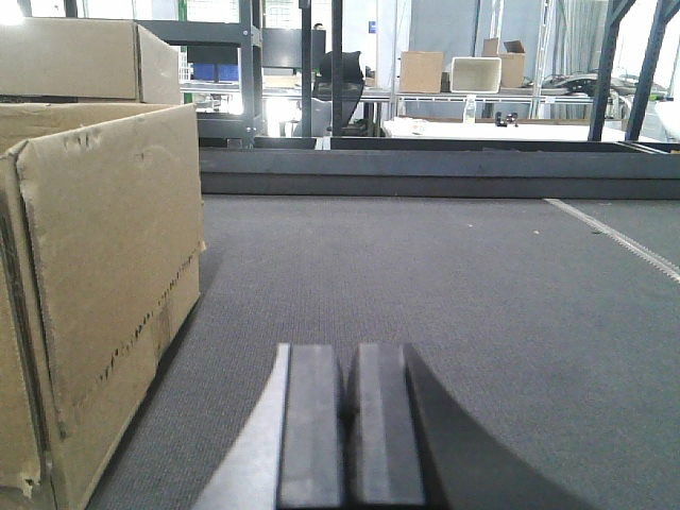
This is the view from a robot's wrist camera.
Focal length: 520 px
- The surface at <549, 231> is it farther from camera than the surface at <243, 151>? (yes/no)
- No.
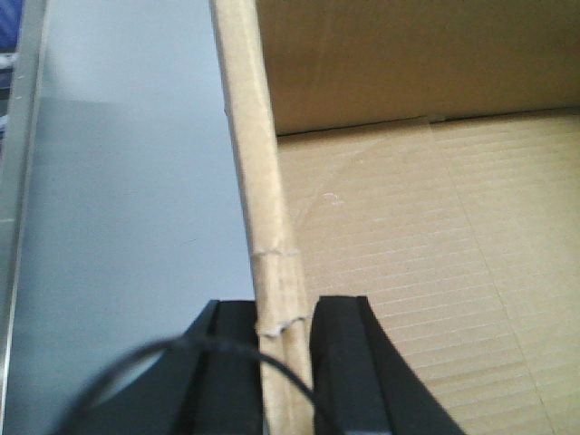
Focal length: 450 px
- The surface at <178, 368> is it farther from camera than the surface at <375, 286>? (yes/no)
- No.
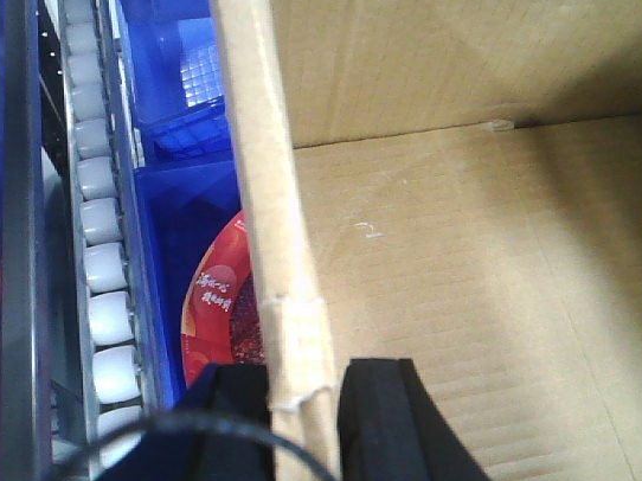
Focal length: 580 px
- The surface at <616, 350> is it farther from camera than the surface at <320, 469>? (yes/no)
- Yes.
